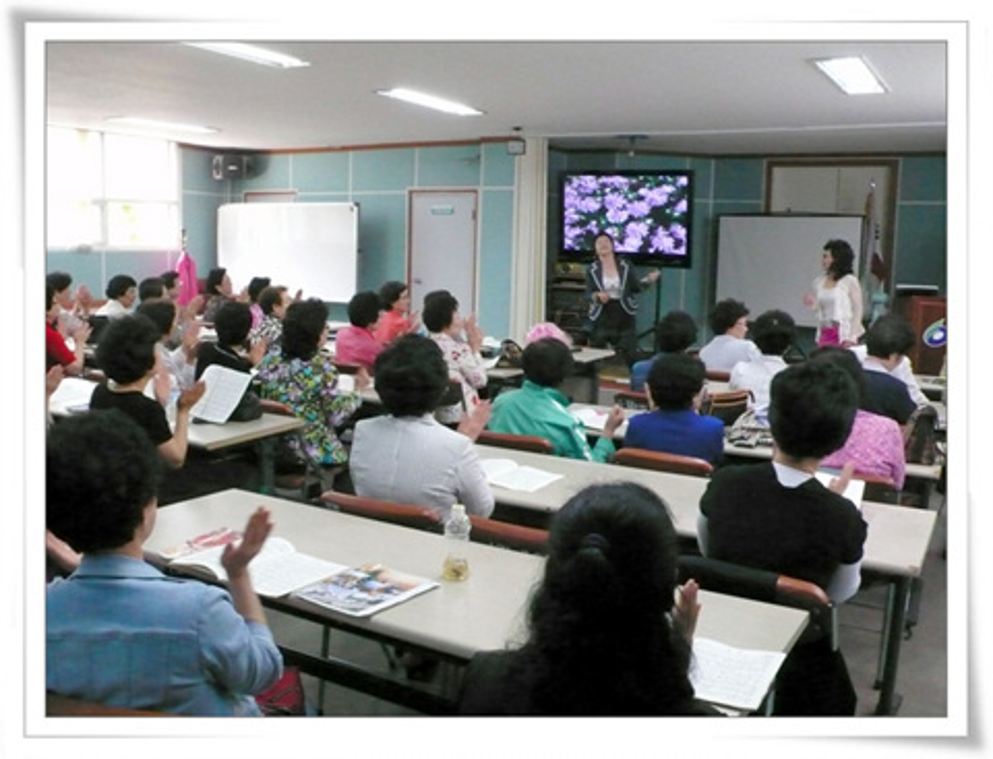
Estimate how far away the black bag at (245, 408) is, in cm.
375.4
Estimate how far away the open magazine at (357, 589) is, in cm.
195.7
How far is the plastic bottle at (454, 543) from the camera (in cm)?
225.2
